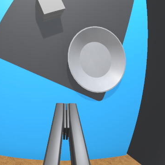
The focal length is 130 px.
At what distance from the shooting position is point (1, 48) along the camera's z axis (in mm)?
266

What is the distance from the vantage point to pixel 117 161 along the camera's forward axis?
38.4cm

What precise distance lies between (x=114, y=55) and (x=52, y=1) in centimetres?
21.7

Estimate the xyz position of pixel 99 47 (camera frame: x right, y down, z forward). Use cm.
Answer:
(4.8, -9.3, 35.7)

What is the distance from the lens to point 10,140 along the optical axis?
0.939ft

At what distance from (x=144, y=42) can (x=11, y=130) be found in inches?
19.56

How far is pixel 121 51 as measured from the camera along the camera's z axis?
1.195ft

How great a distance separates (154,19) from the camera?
1701 millimetres

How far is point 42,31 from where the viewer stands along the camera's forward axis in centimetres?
30.1

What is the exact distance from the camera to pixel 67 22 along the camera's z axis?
32.3 cm

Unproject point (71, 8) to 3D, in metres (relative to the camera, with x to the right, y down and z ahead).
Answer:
(-0.023, -0.200, 0.325)

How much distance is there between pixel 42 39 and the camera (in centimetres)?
30.2

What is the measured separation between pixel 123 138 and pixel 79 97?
225 millimetres

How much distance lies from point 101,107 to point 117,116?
6.9 cm

